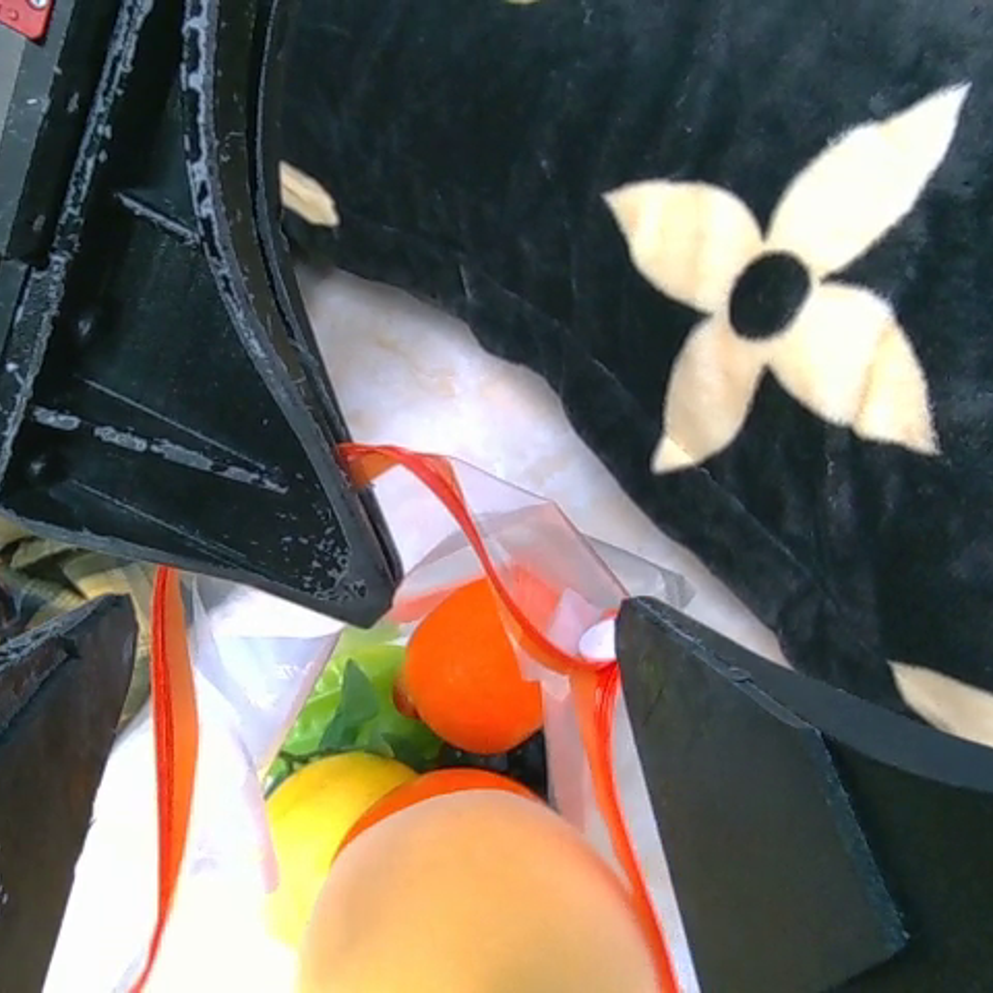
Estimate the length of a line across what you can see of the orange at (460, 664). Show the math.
Real size ≈ 5.6 cm
Opposite edges: (432, 608), (502, 749)
Size in pixels = √((502 - 432)² + (749 - 608)²) = 157 px
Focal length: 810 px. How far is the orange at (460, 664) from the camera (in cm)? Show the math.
Distance from the camera = focal length × real size / size in pixels = 810 × 5.6 / 157 = 28.9 cm
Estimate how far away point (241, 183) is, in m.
0.127
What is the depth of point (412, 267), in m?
0.469
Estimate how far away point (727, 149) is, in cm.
31.4
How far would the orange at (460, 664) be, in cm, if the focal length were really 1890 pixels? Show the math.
Distance from the camera = focal length × real size / size in pixels = 1890 × 5.6 / 157 = 67.4 cm
